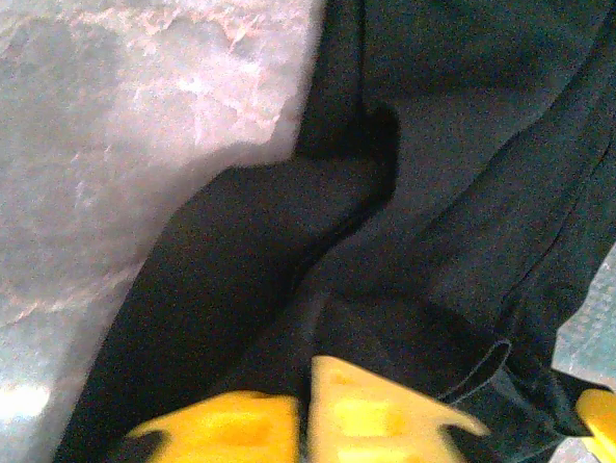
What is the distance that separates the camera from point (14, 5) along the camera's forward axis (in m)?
0.09

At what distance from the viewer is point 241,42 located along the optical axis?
0.12m

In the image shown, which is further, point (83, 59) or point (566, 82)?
point (566, 82)

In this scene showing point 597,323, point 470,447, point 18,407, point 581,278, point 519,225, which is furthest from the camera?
point 597,323

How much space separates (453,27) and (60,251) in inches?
6.31

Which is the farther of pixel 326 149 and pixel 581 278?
pixel 581 278

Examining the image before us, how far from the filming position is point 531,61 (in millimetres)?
180

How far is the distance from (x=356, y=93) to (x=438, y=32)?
4.5cm

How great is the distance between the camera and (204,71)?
0.12m

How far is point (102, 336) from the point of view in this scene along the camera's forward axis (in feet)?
0.42

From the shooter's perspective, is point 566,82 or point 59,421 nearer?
point 59,421

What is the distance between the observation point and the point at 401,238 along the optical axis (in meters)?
0.17

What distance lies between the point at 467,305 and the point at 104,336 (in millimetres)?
173

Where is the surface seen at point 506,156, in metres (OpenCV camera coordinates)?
(0.096, -0.036, 0.199)

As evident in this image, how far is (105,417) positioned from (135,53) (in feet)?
0.37

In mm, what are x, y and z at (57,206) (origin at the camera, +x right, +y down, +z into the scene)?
(-69, -7, 110)

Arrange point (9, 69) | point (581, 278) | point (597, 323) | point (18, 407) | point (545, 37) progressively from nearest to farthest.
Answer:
point (9, 69), point (18, 407), point (545, 37), point (581, 278), point (597, 323)

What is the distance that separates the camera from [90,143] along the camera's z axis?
0.360ft

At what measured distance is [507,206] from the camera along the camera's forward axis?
0.689 feet

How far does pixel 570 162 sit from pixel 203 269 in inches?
8.31

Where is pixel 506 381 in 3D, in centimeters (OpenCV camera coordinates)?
(10.7, 8.1, 22.2)

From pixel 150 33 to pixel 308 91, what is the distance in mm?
52

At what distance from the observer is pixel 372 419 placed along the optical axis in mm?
70
